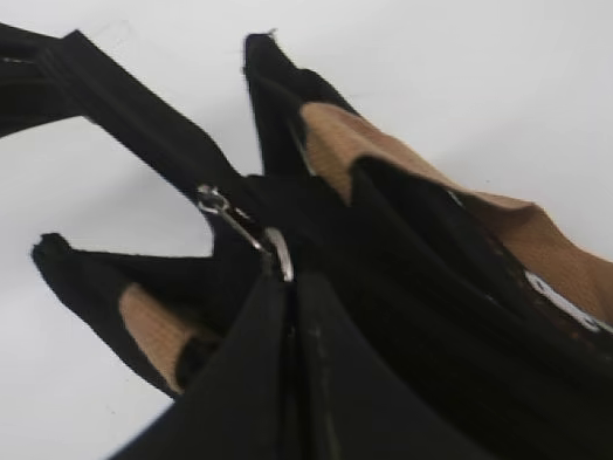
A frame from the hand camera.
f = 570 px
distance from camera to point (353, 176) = 15.9 cm
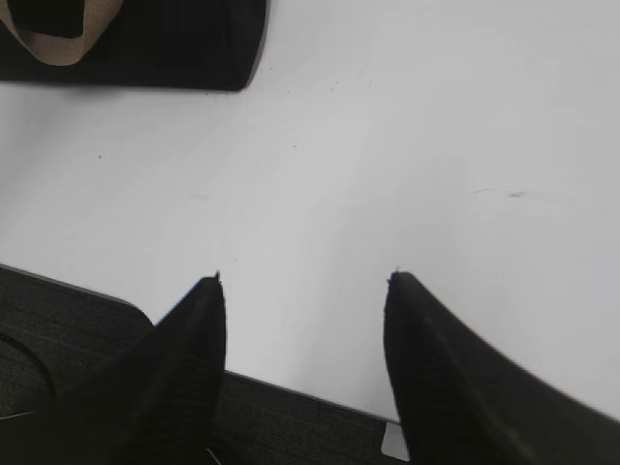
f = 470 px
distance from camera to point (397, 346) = 10.8 cm
